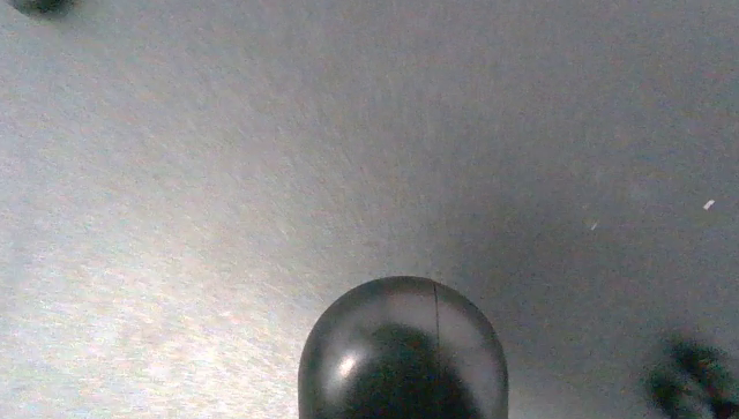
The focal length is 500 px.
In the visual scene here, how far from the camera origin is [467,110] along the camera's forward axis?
0.532 feet

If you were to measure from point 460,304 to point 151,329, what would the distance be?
11.1 centimetres

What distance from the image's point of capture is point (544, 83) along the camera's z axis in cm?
16.1

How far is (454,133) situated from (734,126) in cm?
9.3

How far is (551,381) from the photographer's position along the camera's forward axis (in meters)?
0.158

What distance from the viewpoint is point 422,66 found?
0.536 feet

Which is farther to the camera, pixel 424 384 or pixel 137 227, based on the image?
pixel 137 227

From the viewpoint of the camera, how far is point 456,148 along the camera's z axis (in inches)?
6.38

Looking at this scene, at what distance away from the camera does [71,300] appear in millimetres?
167

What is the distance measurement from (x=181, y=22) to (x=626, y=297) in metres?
0.172

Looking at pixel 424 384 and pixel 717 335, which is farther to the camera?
pixel 717 335

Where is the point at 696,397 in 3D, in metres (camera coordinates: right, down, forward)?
(0.100, 0.057, 0.149)

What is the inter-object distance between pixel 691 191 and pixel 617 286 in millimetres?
40

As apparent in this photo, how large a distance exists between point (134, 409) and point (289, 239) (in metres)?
0.073

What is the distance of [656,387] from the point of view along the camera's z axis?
15.6 cm

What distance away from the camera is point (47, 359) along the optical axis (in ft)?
0.547

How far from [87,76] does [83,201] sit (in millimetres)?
42

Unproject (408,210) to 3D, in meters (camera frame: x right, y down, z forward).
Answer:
(0.013, 0.000, 0.162)

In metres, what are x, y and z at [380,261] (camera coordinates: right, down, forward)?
(0.004, 0.017, 0.162)

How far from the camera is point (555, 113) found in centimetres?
16.0
